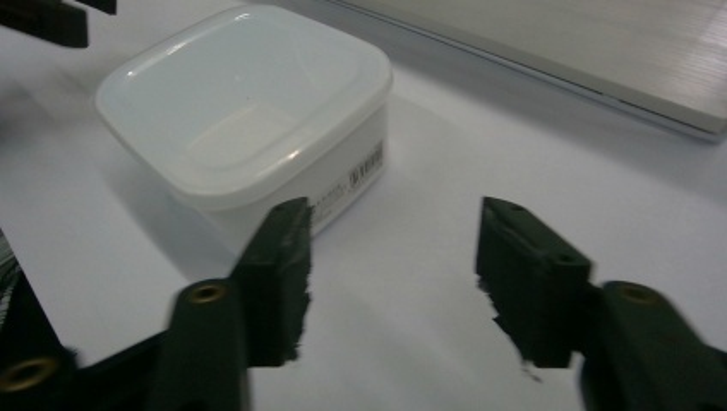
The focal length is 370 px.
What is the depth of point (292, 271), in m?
0.076
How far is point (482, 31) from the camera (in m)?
0.264
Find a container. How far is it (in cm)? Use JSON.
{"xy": [244, 107], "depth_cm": 16.7}
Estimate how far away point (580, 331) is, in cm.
7.2
